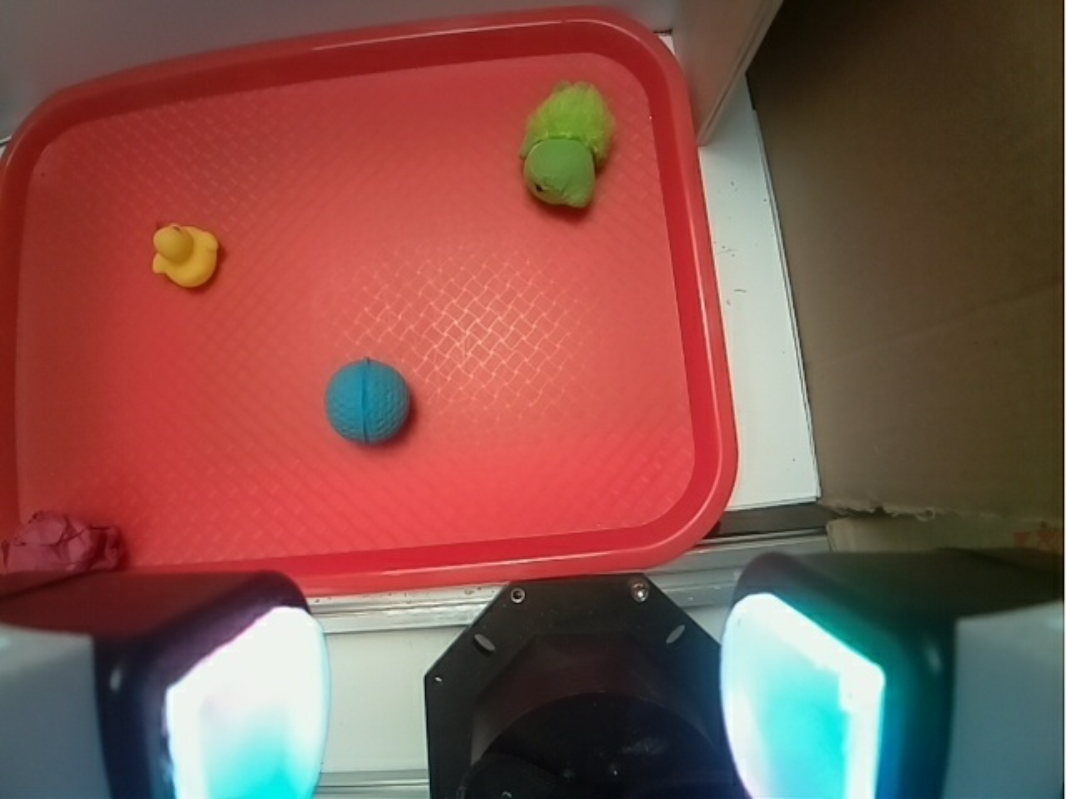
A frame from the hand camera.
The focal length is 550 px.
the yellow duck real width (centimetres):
2.9
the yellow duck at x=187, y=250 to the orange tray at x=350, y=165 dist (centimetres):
10.1
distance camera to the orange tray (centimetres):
30.6
